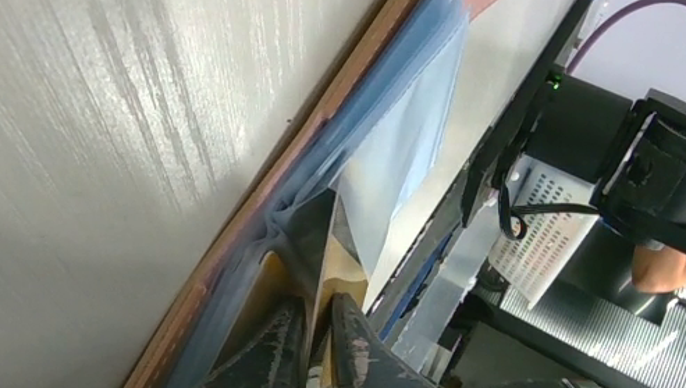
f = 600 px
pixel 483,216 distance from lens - 0.545 m
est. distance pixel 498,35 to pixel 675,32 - 0.514 m
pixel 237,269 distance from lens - 0.119 m
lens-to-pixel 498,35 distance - 0.267 m
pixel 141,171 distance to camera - 0.084 m
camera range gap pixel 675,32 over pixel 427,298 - 0.214 m
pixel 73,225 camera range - 0.076 m
